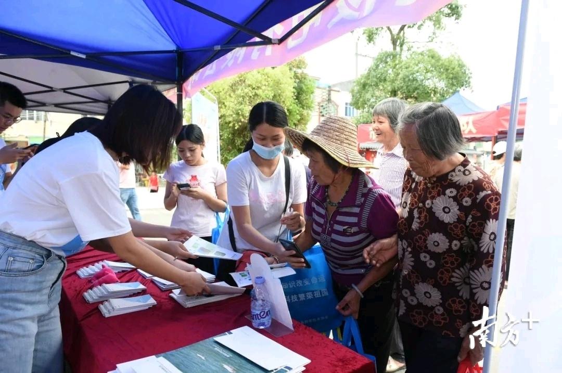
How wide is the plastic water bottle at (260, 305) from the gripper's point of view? roughly 0.06m
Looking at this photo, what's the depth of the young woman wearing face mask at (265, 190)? Estimated at 2.04m.
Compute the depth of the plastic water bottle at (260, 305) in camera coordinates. Roughly 1.38m from the viewpoint.
